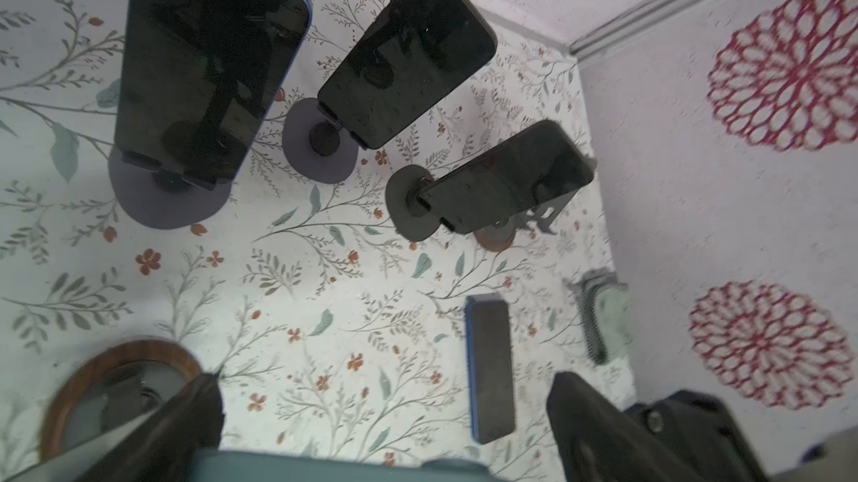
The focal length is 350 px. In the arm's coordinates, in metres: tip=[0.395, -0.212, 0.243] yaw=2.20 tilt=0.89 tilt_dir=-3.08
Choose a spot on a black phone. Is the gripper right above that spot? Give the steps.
Black phone: pixel (533, 168)
Spot straight below the gripper: (235, 318)
Error right in the image ≈ 0.198 m
Error up in the image ≈ 0.114 m
Image right, in the arm's axes = (cos(yaw), sin(yaw)) = (cos(2.20), sin(2.20)) = (-0.589, 0.808)
Image up, in the arm's axes = (-sin(yaw), cos(yaw)) = (-0.808, -0.589)
Move = error right × image right + error up × image up = 0.198 × (-0.589, 0.808) + 0.114 × (-0.808, -0.589) = (-0.209, 0.093) m
Target = tip + move = (0.395, -0.212) + (-0.209, 0.093) = (0.186, -0.119) m
Distance to move = √((-0.209)² + 0.093²) = 0.229 m
Lined up (within 0.02 m)? 0.229 ≥ 0.02, so no
